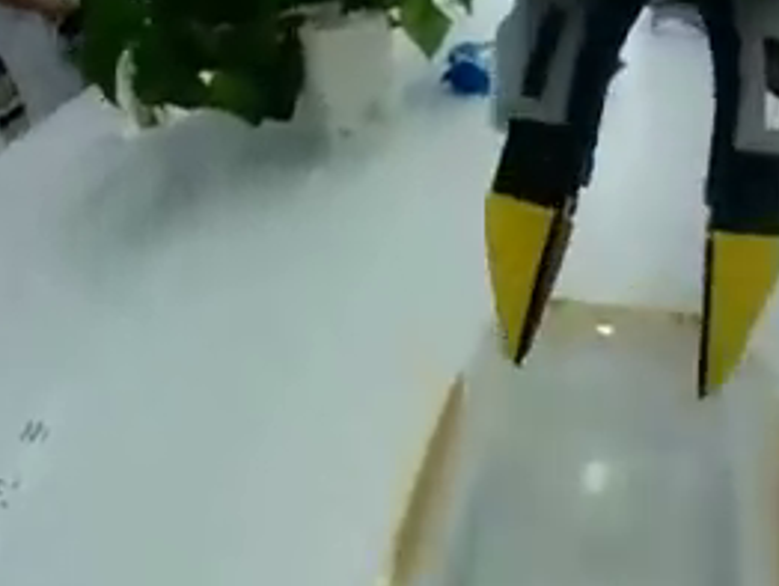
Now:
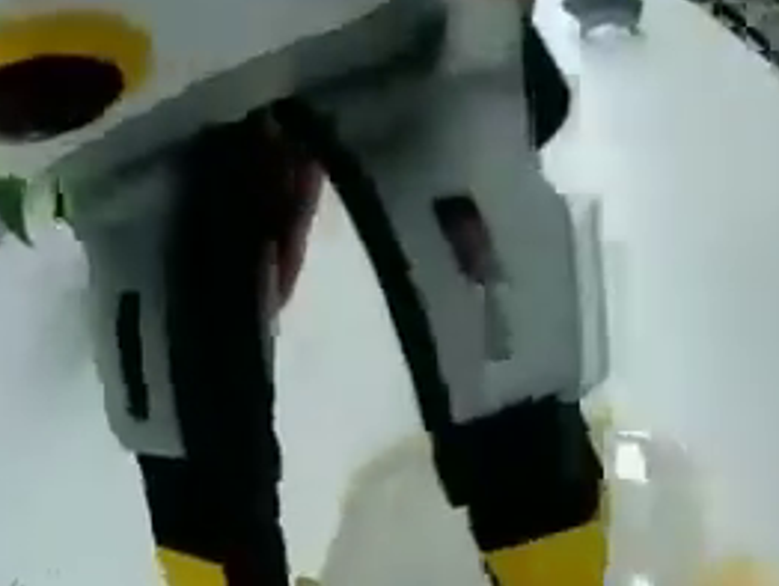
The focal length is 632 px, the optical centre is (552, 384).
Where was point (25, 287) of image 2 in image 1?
[76, 157]
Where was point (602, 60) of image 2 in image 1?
[674, 52]
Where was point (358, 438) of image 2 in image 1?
[440, 338]
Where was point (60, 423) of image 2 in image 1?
[108, 287]
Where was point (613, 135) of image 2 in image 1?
[686, 121]
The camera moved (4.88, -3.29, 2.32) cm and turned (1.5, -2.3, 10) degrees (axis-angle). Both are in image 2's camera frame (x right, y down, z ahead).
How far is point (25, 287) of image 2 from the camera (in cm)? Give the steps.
Same point in image 1: (76, 157)
Lens distortion: too large to triangulate
Depth by eye ~ 55.7 cm
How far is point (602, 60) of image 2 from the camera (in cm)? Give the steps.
Same point in image 1: (674, 52)
Lens distortion: too large to triangulate
Depth by eye ~ 68.7 cm
